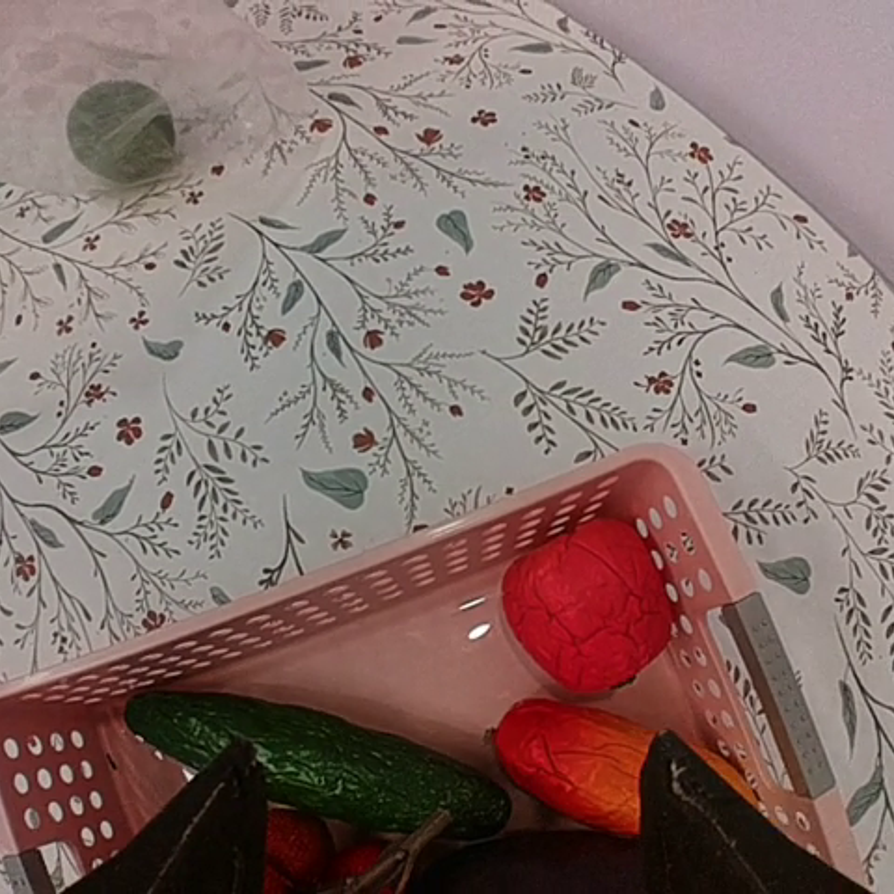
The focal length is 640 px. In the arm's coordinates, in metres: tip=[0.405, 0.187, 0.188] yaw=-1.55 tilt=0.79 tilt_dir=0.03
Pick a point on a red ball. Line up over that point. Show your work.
Red ball: at (585, 604)
Where the gripper would land: (454, 703)
Gap right in the picture ≈ 0.048 m
Gap up in the picture ≈ 0.037 m
Picture right, in the arm's axes = (cos(yaw), sin(yaw)) = (cos(-1.55), sin(-1.55)) = (0.021, -1.000)
Picture up, in the arm's axes = (-sin(yaw), cos(yaw)) = (1.000, 0.021)
Move = gap right × picture right + gap up × picture up = 0.048 × (0.021, -1.000) + 0.037 × (1.000, 0.021) = (0.038, -0.047) m
New position = tip + move = (0.405, 0.187) + (0.038, -0.047) = (0.443, 0.140) m
Distance to move = √(0.038² + (-0.047)²) = 0.060 m
Already lined up (within 0.02 m)? 0.060 ≥ 0.02, so no
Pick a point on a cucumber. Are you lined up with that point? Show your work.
Cucumber: at (330, 768)
Where the gripper would land: (454, 703)
Gap right in the picture ≈ -0.047 m
Gap up in the picture ≈ -0.023 m
Picture right, in the arm's axes = (cos(yaw), sin(yaw)) = (cos(-1.55), sin(-1.55)) = (0.021, -1.000)
Picture up, in the arm's axes = (-sin(yaw), cos(yaw)) = (1.000, 0.021)
Move = gap right × picture right + gap up × picture up = -0.047 × (0.021, -1.000) + (-0.023) × (1.000, 0.021) = (-0.024, 0.047) m
New position = tip + move = (0.405, 0.187) + (-0.024, 0.047) = (0.381, 0.234) m
Distance to move = √((-0.024)² + 0.047²) = 0.053 m
Lined up (within 0.02 m)? 0.053 ≥ 0.02, so no
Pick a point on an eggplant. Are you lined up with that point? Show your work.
Eggplant: at (524, 861)
Where the gripper would land: (454, 703)
Gap right in the picture ≈ 0.024 m
Gap up in the picture ≈ -0.058 m
Picture right, in the arm's axes = (cos(yaw), sin(yaw)) = (cos(-1.55), sin(-1.55)) = (0.021, -1.000)
Picture up, in the arm's axes = (-sin(yaw), cos(yaw)) = (1.000, 0.021)
Move = gap right × picture right + gap up × picture up = 0.024 × (0.021, -1.000) + (-0.058) × (1.000, 0.021) = (-0.057, -0.025) m
New position = tip + move = (0.405, 0.187) + (-0.057, -0.025) = (0.348, 0.162) m
Distance to move = √((-0.057)² + (-0.025)²) = 0.062 m
Lined up (within 0.02 m)? 0.062 ≥ 0.02, so no
